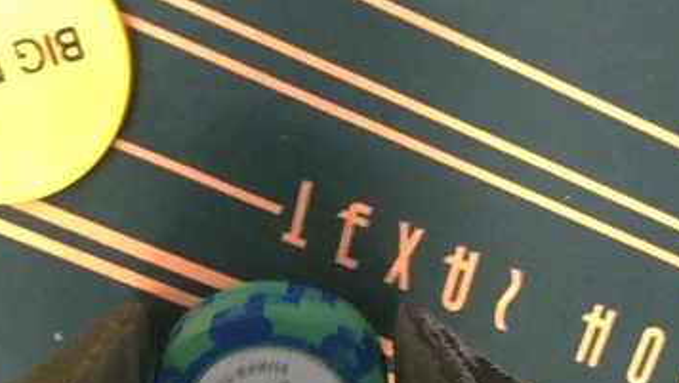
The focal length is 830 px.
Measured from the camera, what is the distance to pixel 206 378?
139 millimetres

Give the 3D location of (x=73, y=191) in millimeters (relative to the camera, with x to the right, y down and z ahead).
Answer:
(-47, 0, 144)

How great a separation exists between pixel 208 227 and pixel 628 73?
0.253ft

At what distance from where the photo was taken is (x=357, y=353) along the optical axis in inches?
5.56

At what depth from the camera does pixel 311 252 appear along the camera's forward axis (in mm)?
150

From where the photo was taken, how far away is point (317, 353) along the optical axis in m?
0.139

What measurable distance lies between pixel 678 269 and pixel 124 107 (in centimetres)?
10.4

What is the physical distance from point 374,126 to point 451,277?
1.27 inches

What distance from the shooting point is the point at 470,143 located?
0.147 m

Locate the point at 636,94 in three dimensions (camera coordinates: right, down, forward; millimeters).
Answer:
(50, -16, 146)

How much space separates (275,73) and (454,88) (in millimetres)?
31

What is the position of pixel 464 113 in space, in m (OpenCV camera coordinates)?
(0.021, -0.013, 0.145)

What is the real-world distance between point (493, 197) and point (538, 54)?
0.085 ft

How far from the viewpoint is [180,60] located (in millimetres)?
138

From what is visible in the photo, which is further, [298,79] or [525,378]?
[525,378]

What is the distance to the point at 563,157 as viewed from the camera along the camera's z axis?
0.149 m

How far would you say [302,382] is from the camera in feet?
0.461

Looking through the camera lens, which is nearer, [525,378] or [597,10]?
[597,10]

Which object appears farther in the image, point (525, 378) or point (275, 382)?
point (525, 378)

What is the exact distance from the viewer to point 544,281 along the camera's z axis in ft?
0.511

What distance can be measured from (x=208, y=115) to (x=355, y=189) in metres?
0.029
